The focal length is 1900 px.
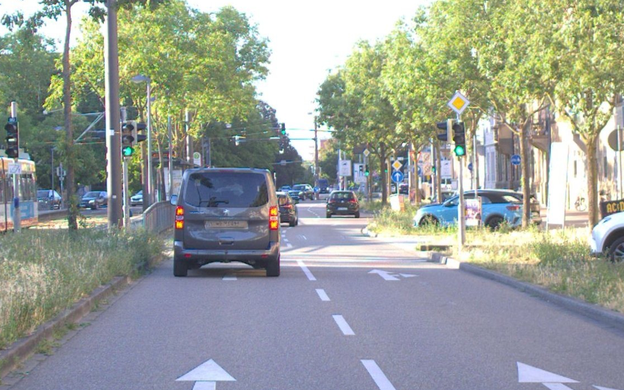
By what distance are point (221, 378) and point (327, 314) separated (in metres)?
7.58

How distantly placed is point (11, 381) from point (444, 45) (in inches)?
1913

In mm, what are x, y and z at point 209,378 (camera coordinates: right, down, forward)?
(-823, 1459, 15193)

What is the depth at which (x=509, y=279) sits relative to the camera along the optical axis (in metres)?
31.5

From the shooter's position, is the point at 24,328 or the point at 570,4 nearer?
the point at 24,328

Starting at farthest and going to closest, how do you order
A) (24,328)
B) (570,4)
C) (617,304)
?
(570,4)
(617,304)
(24,328)

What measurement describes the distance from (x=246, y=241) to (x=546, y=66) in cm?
1694

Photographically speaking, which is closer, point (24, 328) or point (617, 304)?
point (24, 328)

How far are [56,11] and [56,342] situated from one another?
1958 cm

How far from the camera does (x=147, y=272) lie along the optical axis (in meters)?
30.4

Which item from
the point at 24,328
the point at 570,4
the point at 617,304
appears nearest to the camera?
the point at 24,328

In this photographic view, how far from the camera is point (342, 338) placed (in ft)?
64.1

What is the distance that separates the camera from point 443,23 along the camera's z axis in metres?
71.9

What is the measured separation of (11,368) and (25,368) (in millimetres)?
856

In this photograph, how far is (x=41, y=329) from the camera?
58.6 feet

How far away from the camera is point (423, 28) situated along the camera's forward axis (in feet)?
244

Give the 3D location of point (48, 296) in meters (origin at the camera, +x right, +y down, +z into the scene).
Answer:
(-2.69, 1.03, 19.38)

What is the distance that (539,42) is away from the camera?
166 ft

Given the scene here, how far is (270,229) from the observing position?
31.9 meters

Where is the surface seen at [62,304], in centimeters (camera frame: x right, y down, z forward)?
(-261, 113, 1985)

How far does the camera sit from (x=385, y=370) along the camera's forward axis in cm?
1613

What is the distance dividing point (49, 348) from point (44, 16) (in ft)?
65.7
